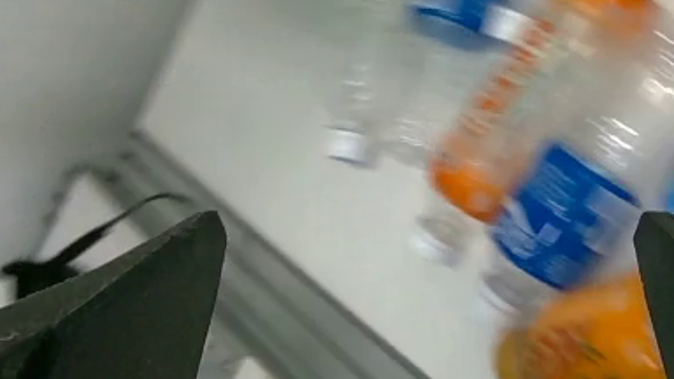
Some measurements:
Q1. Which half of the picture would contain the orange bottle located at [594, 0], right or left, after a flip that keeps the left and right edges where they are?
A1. right

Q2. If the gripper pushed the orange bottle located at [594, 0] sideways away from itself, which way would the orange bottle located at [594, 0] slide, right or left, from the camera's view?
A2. right

